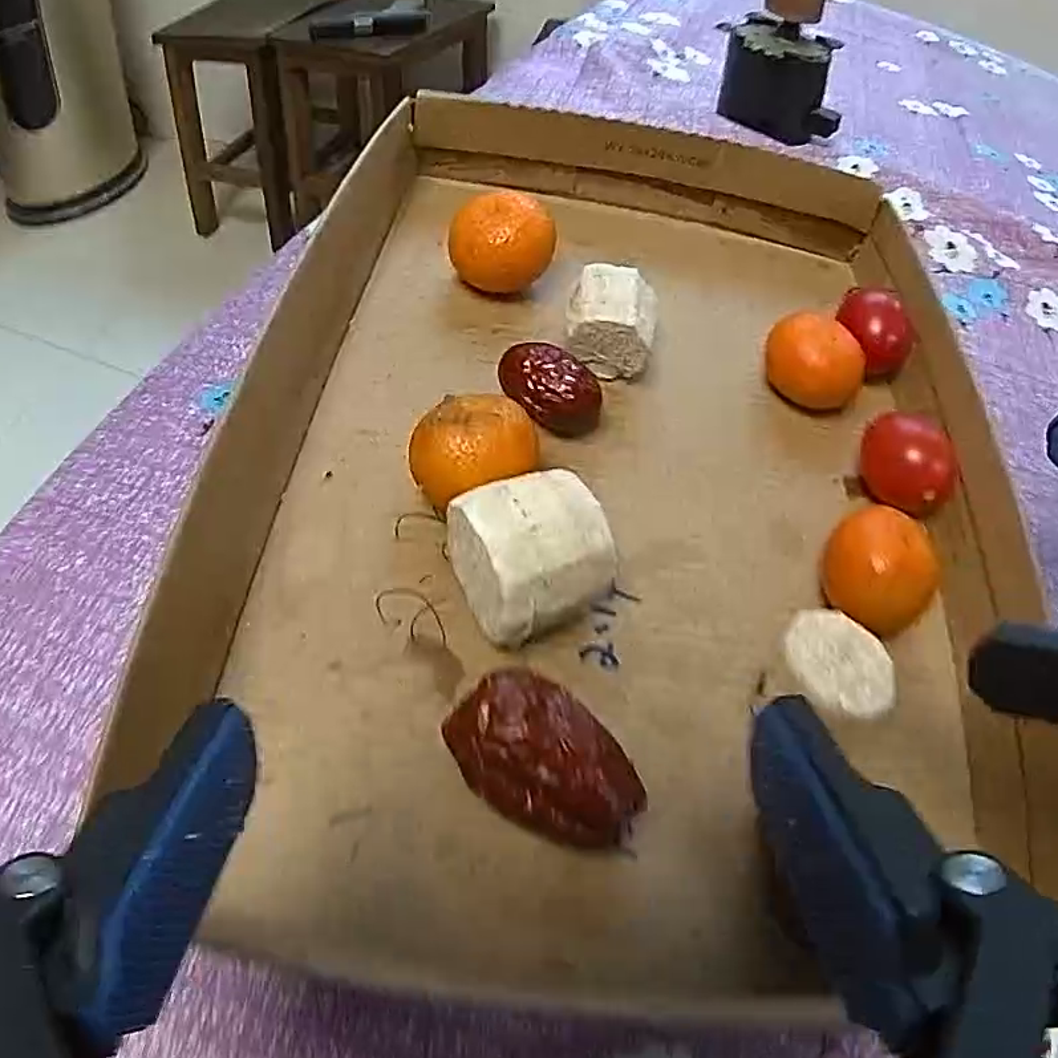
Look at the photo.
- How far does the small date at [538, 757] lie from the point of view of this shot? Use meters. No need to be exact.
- 0.15 m
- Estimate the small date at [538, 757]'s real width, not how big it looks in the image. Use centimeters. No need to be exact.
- 3 cm
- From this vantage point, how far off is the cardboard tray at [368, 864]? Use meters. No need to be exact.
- 0.16 m
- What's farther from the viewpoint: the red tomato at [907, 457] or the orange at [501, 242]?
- the orange
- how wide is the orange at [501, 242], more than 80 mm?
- nope
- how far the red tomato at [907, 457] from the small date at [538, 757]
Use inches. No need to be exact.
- 6 in
